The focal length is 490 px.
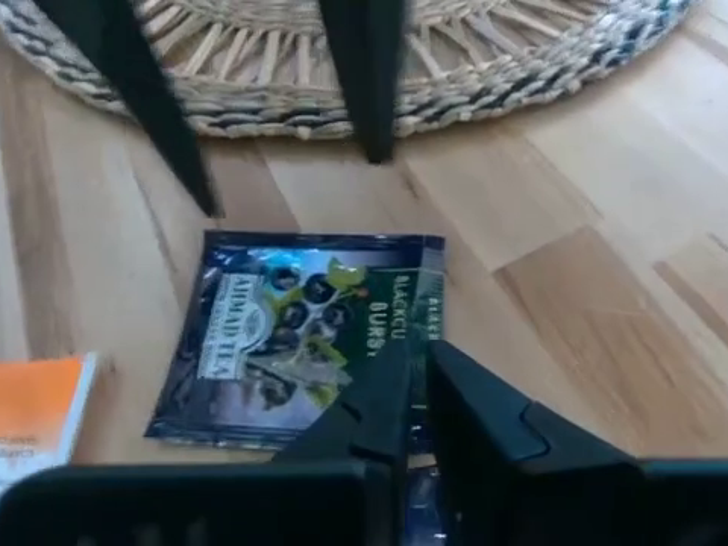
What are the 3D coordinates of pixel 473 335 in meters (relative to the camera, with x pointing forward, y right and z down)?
(0.135, 0.030, 0.017)

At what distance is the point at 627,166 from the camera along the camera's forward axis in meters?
0.163

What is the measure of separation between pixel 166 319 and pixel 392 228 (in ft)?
0.240

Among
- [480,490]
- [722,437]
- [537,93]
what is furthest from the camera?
[537,93]

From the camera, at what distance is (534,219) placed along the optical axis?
154 mm

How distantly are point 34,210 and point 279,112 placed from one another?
0.299 feet

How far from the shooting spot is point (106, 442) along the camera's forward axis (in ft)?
0.416

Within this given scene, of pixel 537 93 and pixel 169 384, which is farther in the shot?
pixel 537 93

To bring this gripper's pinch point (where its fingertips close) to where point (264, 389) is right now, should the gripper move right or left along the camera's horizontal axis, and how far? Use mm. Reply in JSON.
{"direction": "left", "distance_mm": 40}

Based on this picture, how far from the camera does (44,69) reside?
20.6 centimetres

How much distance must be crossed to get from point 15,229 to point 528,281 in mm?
168

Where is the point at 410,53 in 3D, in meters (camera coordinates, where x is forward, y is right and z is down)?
(0.197, 0.019, -0.088)

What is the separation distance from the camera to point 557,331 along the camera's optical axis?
13.4cm

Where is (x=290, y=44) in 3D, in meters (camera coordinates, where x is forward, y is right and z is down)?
(0.206, -0.031, -0.095)

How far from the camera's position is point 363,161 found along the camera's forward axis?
0.565 ft

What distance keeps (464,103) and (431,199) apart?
0.134ft

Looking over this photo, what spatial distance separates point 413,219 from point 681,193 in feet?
0.287

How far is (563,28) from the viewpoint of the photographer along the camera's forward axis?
0.197 meters

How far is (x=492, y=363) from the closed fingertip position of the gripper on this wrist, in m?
0.030

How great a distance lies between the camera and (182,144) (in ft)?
0.338

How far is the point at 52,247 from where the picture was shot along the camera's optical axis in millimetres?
162

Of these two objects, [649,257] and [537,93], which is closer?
[649,257]

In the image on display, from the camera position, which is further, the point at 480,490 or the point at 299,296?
the point at 299,296

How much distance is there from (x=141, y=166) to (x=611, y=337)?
0.540ft

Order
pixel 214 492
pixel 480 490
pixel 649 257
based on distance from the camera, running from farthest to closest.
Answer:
pixel 649 257 → pixel 480 490 → pixel 214 492

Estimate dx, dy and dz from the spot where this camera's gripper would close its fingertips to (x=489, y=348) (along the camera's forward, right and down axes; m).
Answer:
(0.024, 0.020, 0.002)

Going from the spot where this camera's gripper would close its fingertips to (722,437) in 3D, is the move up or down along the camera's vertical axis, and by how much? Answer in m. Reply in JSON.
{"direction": "down", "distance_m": 0.022}
